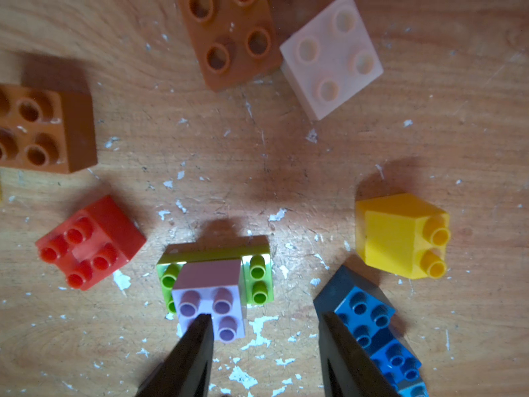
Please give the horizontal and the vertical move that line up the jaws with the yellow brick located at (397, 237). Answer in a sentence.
Jog 64 millimetres right and 21 millimetres up.
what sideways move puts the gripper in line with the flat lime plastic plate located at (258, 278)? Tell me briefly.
5 millimetres left, roughly.
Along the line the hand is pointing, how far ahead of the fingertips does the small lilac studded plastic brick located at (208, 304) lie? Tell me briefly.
12 millimetres forward.
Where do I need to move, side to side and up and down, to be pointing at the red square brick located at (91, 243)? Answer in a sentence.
I'd say 85 millimetres left and 20 millimetres up.
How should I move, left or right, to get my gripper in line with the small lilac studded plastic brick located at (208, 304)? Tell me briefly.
The small lilac studded plastic brick located at (208, 304)? left.
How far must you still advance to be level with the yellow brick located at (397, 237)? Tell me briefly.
Roughly 30 millimetres.
